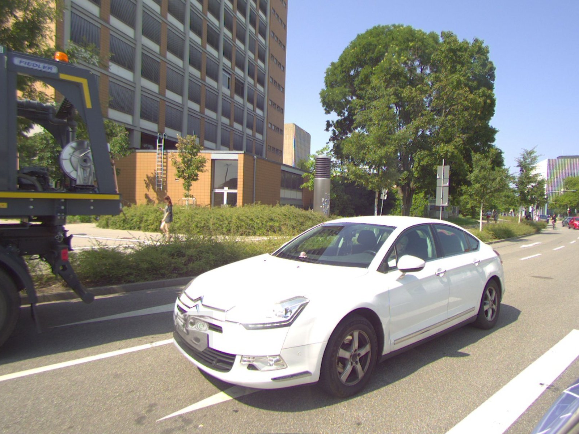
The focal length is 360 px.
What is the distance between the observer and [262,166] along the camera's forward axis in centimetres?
2778

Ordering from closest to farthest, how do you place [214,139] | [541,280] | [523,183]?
[541,280] → [523,183] → [214,139]

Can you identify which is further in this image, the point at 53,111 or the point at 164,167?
the point at 164,167

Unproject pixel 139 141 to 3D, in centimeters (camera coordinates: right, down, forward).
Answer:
(-1331, -646, 3163)

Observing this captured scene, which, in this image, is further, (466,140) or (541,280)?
(466,140)

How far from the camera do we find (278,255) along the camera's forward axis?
4.25 metres

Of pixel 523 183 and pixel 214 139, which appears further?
pixel 214 139

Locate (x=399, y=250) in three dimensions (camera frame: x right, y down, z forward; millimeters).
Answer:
(1293, 376, 4243)

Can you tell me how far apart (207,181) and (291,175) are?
1001cm

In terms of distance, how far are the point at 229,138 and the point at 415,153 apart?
80.0ft

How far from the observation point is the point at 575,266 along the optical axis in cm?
1072

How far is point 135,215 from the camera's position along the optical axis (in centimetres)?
1865

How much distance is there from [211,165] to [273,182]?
5620 millimetres

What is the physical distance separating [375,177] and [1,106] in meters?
10.9

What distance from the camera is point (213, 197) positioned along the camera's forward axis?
85.9ft

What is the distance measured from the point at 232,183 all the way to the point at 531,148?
975 inches

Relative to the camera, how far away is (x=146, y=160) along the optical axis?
88.5 ft

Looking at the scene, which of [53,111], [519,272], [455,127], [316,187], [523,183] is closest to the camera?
[53,111]

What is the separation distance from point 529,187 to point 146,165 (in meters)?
30.5

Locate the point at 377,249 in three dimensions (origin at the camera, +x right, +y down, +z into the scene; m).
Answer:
(0.87, 0.30, 3.54)

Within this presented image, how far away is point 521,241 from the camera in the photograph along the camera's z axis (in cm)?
2025

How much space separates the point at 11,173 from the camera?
5.33m

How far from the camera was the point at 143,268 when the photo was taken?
7252 millimetres
